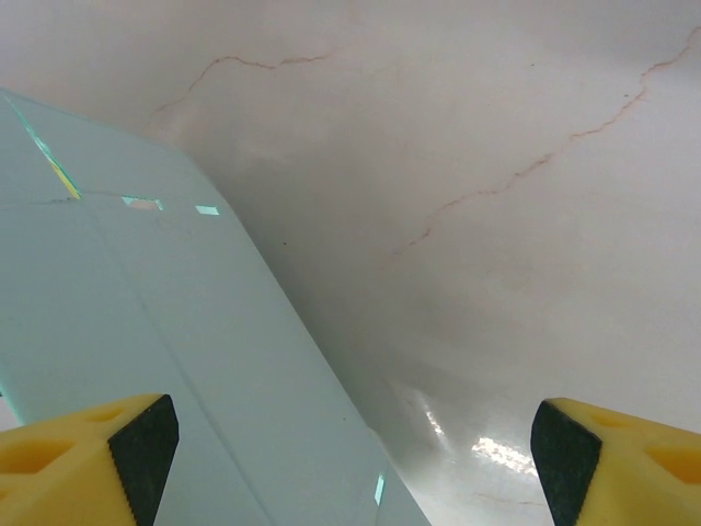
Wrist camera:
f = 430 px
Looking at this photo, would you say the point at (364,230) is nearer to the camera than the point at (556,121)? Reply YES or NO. NO
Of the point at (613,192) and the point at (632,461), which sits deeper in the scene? The point at (613,192)
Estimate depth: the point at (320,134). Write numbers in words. Nine inches
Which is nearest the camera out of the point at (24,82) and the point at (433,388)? The point at (433,388)
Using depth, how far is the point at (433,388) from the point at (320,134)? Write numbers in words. Six inches
